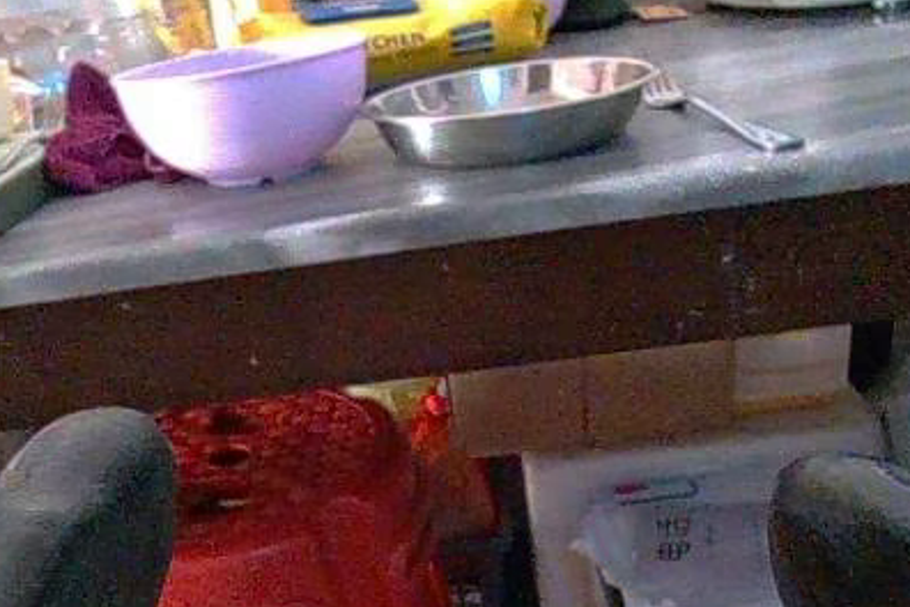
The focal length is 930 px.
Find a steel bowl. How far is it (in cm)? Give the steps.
Location: (536, 125)
Opposite edges: (382, 131), (640, 96)
Size in the image = √((640 - 382)² + (131 - 96)²) = 260 px
True size ≈ 12.5 cm
Depth = focal length × true size / size in the image = 930 × 12.5 / 260 = 44.7 cm
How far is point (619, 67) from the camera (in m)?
0.49
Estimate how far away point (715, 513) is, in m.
0.89
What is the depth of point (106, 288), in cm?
42.2
